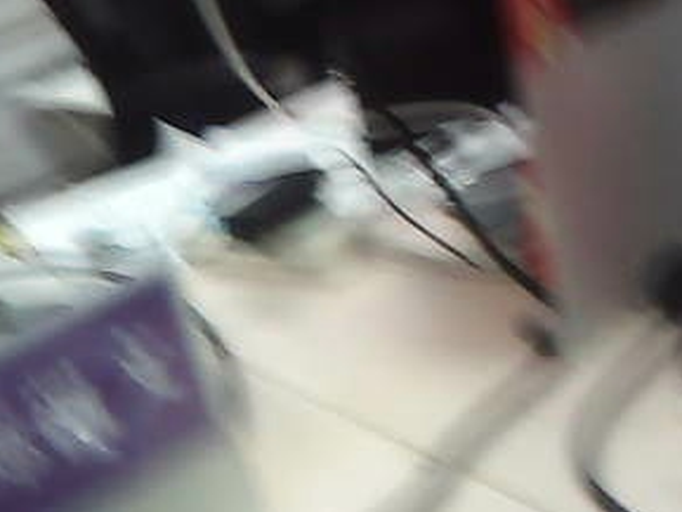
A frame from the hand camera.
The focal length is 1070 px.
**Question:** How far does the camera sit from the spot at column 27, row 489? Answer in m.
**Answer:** Estimated at 0.404 meters.

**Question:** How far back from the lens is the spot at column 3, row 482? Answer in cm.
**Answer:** It's roughly 39.7 centimeters from the lens.

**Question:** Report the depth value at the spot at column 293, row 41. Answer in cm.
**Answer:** Roughly 212.4 centimeters from the viewpoint.

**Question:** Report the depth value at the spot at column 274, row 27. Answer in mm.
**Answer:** About 2205 millimeters.

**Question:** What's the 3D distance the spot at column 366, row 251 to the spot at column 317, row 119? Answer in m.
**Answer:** Best guess: 0.294 meters.

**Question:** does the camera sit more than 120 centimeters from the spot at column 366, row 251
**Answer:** No.

